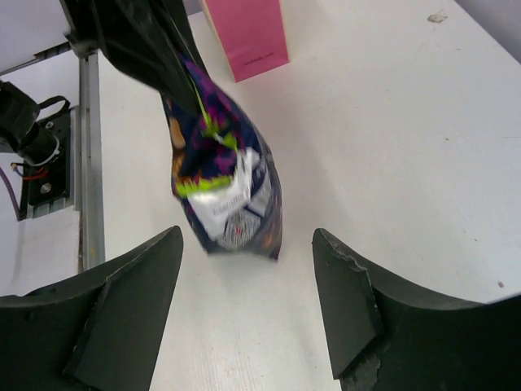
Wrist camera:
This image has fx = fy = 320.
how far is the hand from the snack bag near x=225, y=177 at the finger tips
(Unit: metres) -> 0.077 meters
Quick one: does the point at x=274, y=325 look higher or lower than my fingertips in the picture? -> lower
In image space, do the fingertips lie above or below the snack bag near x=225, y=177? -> below
